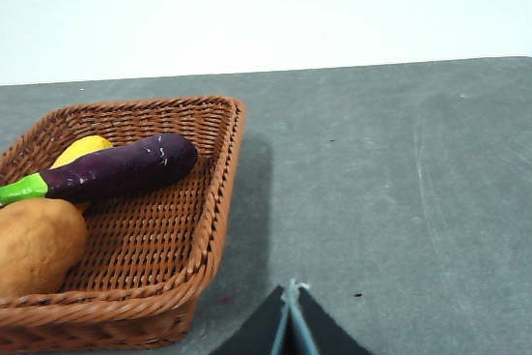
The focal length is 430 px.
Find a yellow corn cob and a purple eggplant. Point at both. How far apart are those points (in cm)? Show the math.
Yellow corn cob: at (81, 147), depth ≈ 37.4 cm
Purple eggplant: at (112, 168), depth ≈ 33.7 cm
Offset in the image plane ≈ 4.7 cm
Depth offset = 37.4 - 33.7 = 3.7 cm
Distance = sqrt(offset in the image plane^2 + depth offset^2) = sqrt(4.7^2 + 3.7^2) = 6.0 cm
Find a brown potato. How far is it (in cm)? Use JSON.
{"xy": [27, 247], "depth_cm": 25.8}
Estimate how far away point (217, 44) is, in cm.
70.0
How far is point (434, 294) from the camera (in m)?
0.292
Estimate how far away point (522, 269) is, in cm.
30.8
